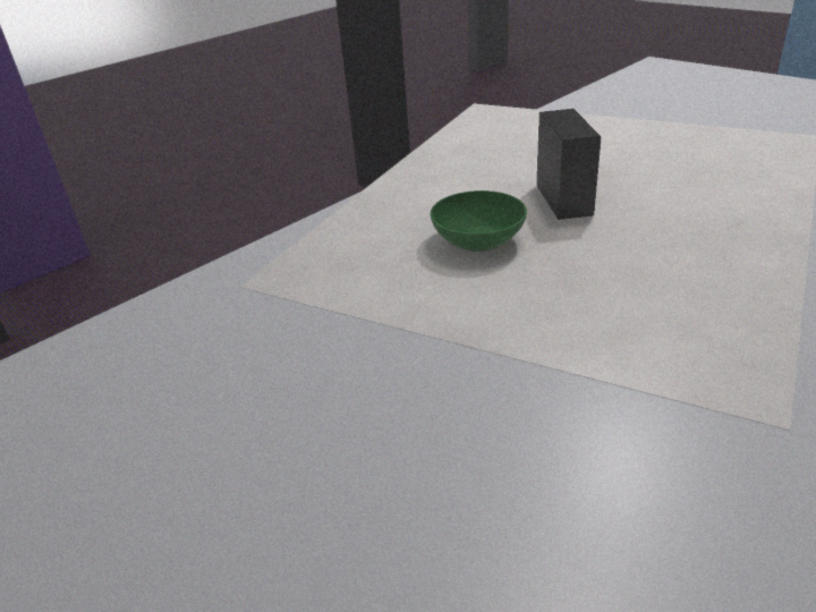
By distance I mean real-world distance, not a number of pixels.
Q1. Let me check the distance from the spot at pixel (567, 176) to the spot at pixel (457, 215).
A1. about 0.109 m

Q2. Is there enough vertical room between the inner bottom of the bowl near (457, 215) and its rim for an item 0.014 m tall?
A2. yes

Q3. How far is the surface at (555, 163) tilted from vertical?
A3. about 0°

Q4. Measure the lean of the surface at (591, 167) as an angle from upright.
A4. about 0°

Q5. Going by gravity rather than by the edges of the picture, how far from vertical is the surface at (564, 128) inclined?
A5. about 90°

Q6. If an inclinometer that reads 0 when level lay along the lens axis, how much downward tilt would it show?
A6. about 34°

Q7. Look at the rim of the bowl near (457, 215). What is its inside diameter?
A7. about 0.084 m

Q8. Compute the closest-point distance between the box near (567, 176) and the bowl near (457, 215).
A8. about 0.042 m

